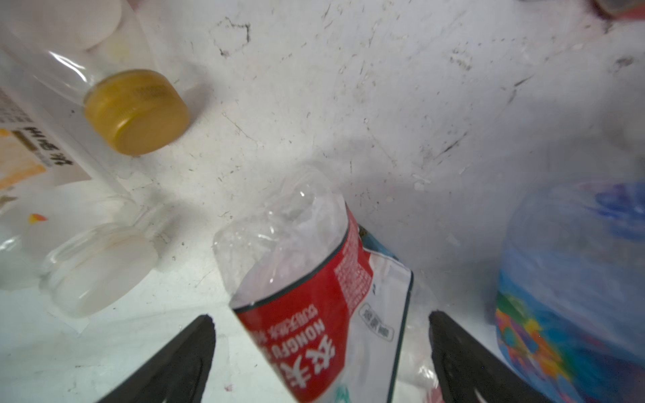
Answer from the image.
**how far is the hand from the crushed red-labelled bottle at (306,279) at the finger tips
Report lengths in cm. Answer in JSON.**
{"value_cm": 3.3}

